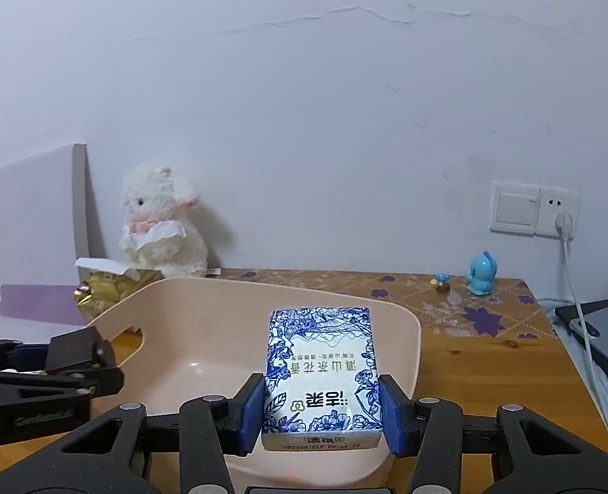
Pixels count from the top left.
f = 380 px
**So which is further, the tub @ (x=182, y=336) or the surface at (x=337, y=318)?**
The tub @ (x=182, y=336)

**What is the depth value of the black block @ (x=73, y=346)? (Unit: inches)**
8 in

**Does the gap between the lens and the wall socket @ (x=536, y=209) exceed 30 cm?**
Yes

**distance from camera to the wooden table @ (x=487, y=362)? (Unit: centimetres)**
42 cm

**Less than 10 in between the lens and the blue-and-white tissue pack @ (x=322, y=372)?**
Yes

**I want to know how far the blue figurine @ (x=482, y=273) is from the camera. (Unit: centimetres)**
56 cm

